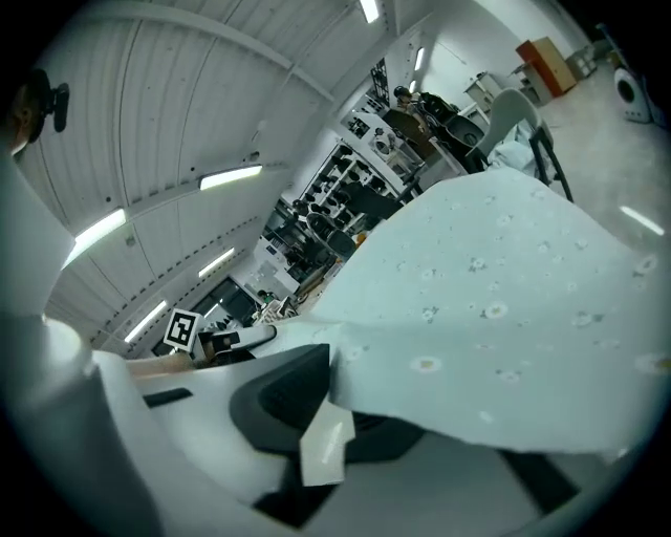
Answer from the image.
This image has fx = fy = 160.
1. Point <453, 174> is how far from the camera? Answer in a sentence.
The depth is 216 cm.
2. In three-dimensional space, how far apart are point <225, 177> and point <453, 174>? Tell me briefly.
Around 365 cm, point to point.
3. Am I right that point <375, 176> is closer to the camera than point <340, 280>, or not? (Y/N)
N
